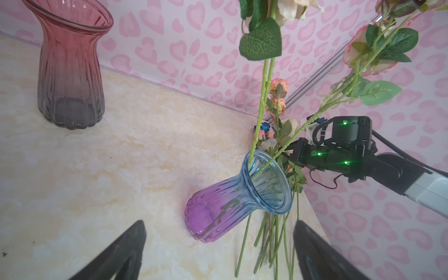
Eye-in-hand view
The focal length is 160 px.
Report the 3D vector pointing from the gripper's fingertips to the vase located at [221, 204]. Axes: x right, y down, z forward. Units: inches. -> (0.3, 2.3, 7.5)
From the gripper's fingertips, what is the position of the peach-pink flower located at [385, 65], in inches? Axes: x right, y down, z forward. -> (10.5, -6.3, 6.1)
